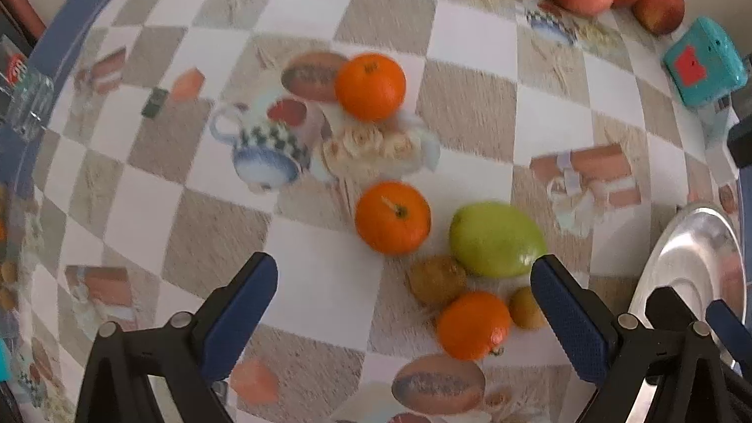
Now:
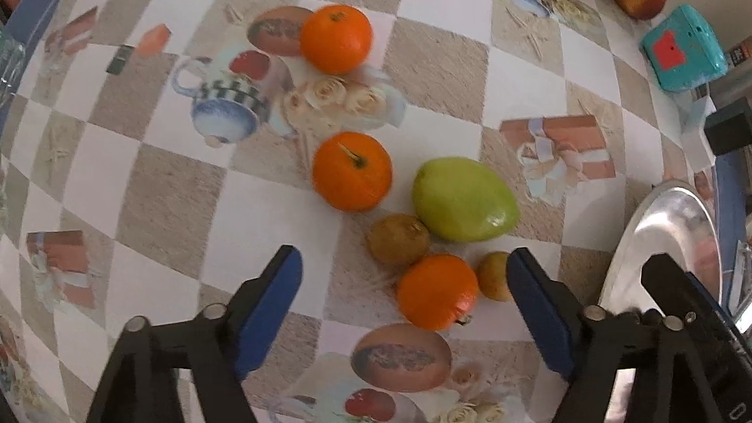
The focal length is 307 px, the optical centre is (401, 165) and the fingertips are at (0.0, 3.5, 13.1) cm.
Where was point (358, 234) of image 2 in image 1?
[400, 275]
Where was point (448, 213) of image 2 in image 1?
[483, 253]
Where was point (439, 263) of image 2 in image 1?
[475, 300]
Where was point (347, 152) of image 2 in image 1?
[389, 204]
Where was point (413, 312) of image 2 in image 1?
[450, 343]
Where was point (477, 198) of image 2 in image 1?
[509, 237]
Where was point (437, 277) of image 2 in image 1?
[472, 312]
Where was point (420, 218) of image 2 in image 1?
[457, 259]
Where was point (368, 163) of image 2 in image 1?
[408, 212]
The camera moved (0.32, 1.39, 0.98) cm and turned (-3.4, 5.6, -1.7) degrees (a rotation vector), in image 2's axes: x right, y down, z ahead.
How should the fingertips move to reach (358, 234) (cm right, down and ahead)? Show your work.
Same point in image 1: (400, 275)
Lens distortion: too large to triangulate
Depth by eye ≈ 15.0 cm
Right of the camera = (x - centre x) · depth / focal length = (358 - 401) · 15.0 / 307 = -2.1 cm
Down from the camera = (y - centre y) · depth / focal length = (234 - 165) · 15.0 / 307 = 3.4 cm
From the fingertips = (right, down, depth) - fingertips = (-2.1, 3.4, 15.0) - (0.0, 3.5, 13.1) = (-2.1, -0.1, 1.9) cm
Between the fingers? no
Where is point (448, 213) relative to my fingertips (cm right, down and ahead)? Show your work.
Same point in image 1: (483, 253)
Lens distortion: too large to triangulate
Depth by eye ≈ 13.0 cm
Right of the camera = (x - centre x) · depth / focal length = (448 - 401) · 13.0 / 307 = 2.0 cm
Down from the camera = (y - centre y) · depth / focal length = (213 - 165) · 13.0 / 307 = 2.0 cm
From the fingertips = (right, down, depth) - fingertips = (2.0, 2.0, 13.0) - (0.0, 3.5, 13.1) = (2.0, -1.5, -0.1) cm
Between the fingers? maybe
